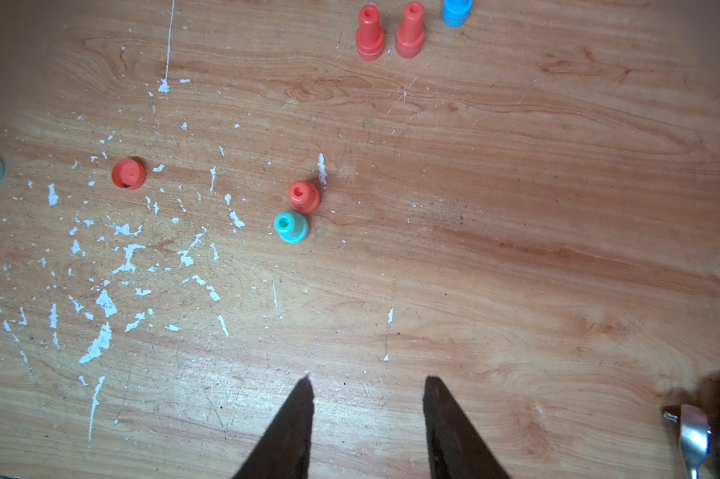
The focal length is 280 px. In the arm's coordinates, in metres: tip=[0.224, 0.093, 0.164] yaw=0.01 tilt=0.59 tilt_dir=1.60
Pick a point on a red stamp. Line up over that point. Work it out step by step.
Red stamp: pixel (303, 197)
Where the gripper would land: (373, 321)
Gap right in the picture ≈ -0.056 m
Gap up in the picture ≈ 0.095 m
Picture right, in the arm's axes = (cos(yaw), sin(yaw)) = (cos(0.01), sin(0.01)) = (1.000, 0.010)
Picture up, in the arm's axes = (-sin(yaw), cos(yaw)) = (-0.010, 1.000)
Move = gap right × picture right + gap up × picture up = -0.056 × (1.000, 0.010) + 0.095 × (-0.010, 1.000) = (-0.057, 0.094) m
New position = tip + move = (0.224, 0.093) + (-0.057, 0.094) = (0.167, 0.187) m
Distance to move = √((-0.057)² + 0.094²) = 0.110 m
Lined up before the move (within 0.02 m)? 0.110 ≥ 0.02, so no
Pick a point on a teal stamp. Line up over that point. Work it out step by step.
Teal stamp: pixel (290, 227)
Where the gripper would land: (373, 321)
Gap right in the picture ≈ -0.066 m
Gap up in the picture ≈ 0.072 m
Picture right, in the arm's axes = (cos(yaw), sin(yaw)) = (cos(0.01), sin(0.01)) = (1.000, 0.010)
Picture up, in the arm's axes = (-sin(yaw), cos(yaw)) = (-0.010, 1.000)
Move = gap right × picture right + gap up × picture up = -0.066 × (1.000, 0.010) + 0.072 × (-0.010, 1.000) = (-0.067, 0.071) m
New position = tip + move = (0.224, 0.093) + (-0.067, 0.071) = (0.157, 0.164) m
Distance to move = √((-0.067)² + 0.071²) = 0.098 m
Lined up before the move (within 0.02 m)? 0.098 ≥ 0.02, so no
